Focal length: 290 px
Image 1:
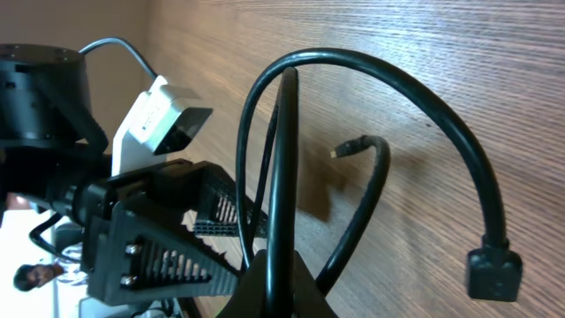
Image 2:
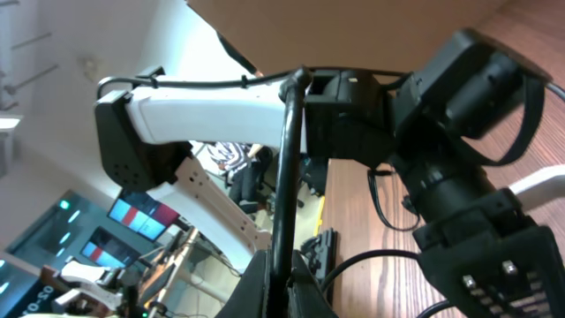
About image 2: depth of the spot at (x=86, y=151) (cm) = 340.5
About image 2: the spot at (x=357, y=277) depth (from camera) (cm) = 48.1
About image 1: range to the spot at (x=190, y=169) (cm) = 23.2
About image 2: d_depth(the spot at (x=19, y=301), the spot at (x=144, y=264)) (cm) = 100.7
